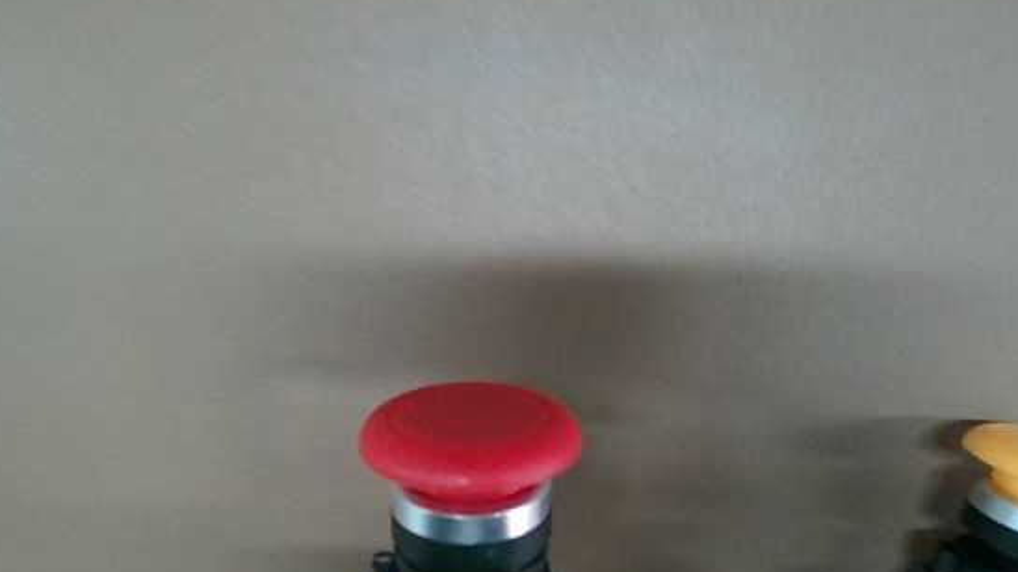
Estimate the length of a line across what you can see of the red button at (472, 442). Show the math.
Actual size ≈ 3.9 cm
Edge pixels: (359, 448), (580, 438)
Size in the image = sqrt((580 - 359)^2 + (448 - 438)^2) = 221 px
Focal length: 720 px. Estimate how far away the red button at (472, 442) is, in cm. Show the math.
Depth = focal length * actual size / size in the image = 720 * 3.9 / 221 = 12.7 cm
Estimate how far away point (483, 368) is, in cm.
18.5
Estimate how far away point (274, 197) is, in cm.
18.0
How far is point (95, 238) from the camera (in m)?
0.187
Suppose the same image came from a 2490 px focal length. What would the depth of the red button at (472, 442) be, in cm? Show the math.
Depth = focal length * actual size / size in the image = 2490 * 3.9 / 221 = 43.9 cm
